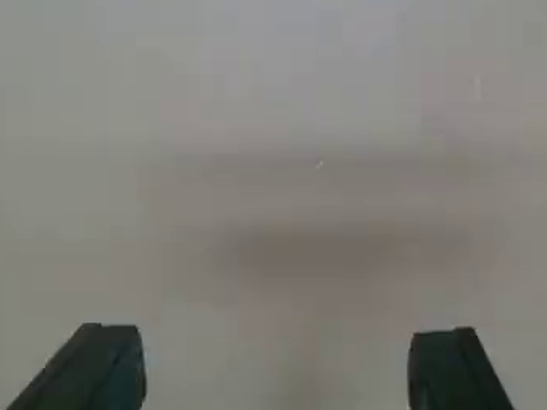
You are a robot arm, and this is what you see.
Operator: What distance separates point (8, 375) from the camera?
A: 31.7 centimeters B: 68.5 centimeters
Robot: B
Operator: Based on this photo, what's the distance between point (45, 167) and point (8, 375)?
A: 39.1 centimeters B: 22.9 centimeters C: 7.8 centimeters D: 13.4 centimeters
Robot: B
Operator: point (200, 230) further than 30 centimeters from cam
A: No B: Yes
Robot: B
Operator: What is the depth value of point (158, 288)?
A: 64.7 centimeters B: 32.9 centimeters C: 251.1 centimeters D: 127.5 centimeters
Robot: A
Operator: Could you estimate how far point (221, 65) is from the camera?
A: 126.4 centimeters B: 57.8 centimeters
Robot: B
Operator: Estimate how far point (501, 286) lies from point (200, 230) in the physical scene.
A: 220.0 centimeters B: 30.7 centimeters C: 59.1 centimeters D: 114.1 centimeters
Robot: B
